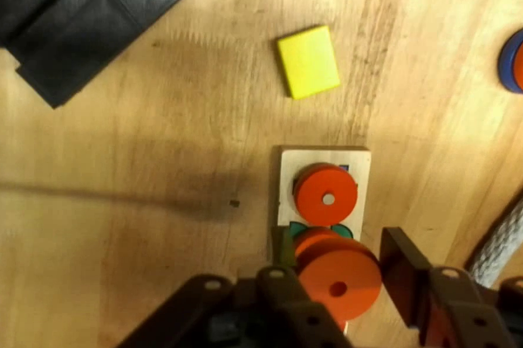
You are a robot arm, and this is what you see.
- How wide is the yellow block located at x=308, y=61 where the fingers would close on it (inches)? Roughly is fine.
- Around 1 in.
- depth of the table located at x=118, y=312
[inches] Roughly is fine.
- Around 12 in.
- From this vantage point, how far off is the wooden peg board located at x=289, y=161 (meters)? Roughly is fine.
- Around 0.25 m.
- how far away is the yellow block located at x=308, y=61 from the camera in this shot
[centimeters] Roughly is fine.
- Around 23 cm.
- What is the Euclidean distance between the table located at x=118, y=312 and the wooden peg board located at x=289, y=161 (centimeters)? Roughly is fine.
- Around 16 cm.
